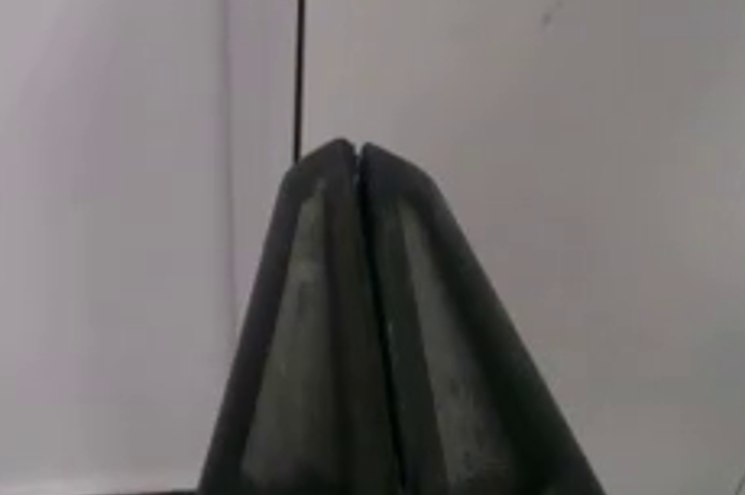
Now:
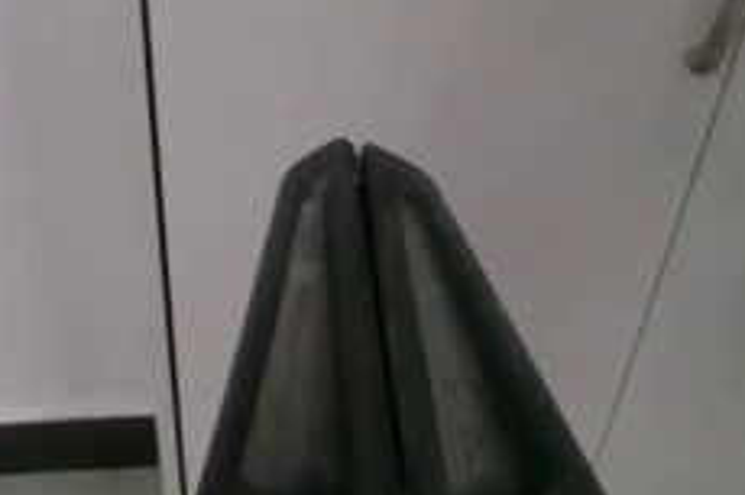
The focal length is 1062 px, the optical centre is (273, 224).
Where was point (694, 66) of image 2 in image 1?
out of view
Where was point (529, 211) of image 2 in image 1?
[654, 361]
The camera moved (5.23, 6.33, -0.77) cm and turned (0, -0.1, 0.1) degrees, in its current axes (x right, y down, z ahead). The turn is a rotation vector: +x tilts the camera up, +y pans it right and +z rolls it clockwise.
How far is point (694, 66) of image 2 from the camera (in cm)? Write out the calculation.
In image 1: out of view, so can't triangulate
Estimated depth ≈ 40.5 cm
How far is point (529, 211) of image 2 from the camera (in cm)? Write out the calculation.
In image 1: (654, 361)
Lens distortion: small
Without the rotation = (654, 361) rotated by (0, 0.1, -0.1) degrees = (656, 360)
Shift in y = 360 - 211 = 149 px
Pixels from centre = 360 - 224 = 136 px
Depth = (focal length × move down - pixels from centre × move ahead) / shift = (1062 × 6.33 - 136 × (-0.77)) / 149 = (6722.46 - (-104.72)) / 149 = 6827.18 / 149 = 45.8 cm
